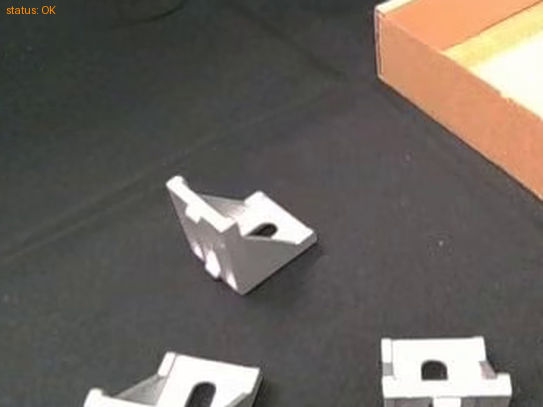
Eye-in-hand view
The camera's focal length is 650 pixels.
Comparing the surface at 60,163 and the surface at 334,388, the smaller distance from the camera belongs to the surface at 334,388.
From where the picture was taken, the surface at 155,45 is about 15.2 inches away.
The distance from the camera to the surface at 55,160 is 12.9 inches.
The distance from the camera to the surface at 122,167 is 12.5 inches.
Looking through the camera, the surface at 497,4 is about 13.7 inches away.
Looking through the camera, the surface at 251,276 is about 9.8 inches away.
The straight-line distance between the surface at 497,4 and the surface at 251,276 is 8.4 inches.
